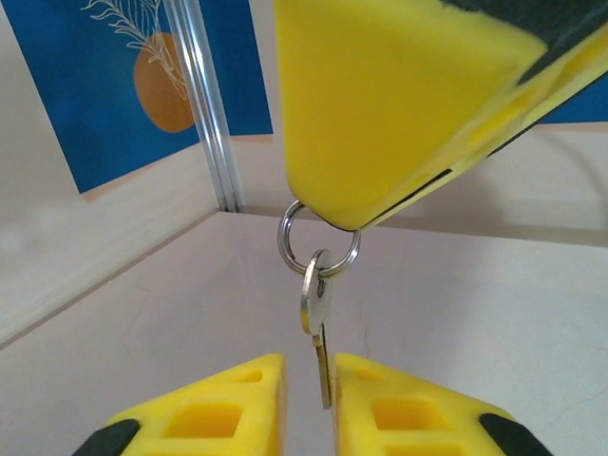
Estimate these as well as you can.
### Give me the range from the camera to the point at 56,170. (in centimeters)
54 centimeters

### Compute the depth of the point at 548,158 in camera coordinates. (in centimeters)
53 centimeters

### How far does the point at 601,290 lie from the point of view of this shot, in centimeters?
41 centimeters

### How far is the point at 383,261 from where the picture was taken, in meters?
0.53 meters

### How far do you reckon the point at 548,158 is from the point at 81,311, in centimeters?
63 centimeters

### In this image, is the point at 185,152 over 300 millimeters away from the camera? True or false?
true

